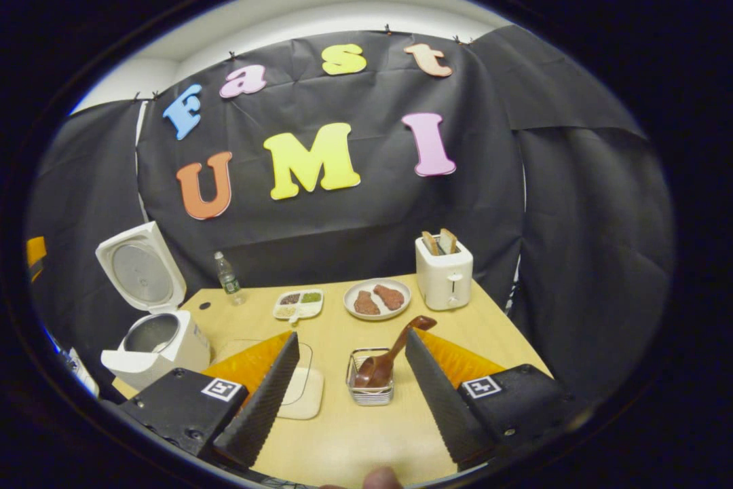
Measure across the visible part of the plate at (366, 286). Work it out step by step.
Physical span: about 20.2 cm
Edge pixels: (343, 299), (410, 299)
Span in the image = 410 - 343 = 67 px
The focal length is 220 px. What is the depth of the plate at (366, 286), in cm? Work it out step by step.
Depth = focal length * physical span / span in the image = 220 * 20.2 / 67 = 66.3 cm
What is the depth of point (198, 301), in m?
0.755
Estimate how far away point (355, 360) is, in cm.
33.5
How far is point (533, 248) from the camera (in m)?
0.711
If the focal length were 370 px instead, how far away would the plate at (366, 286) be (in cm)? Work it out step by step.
Depth = focal length * physical span / span in the image = 370 * 20.2 / 67 = 111.6 cm
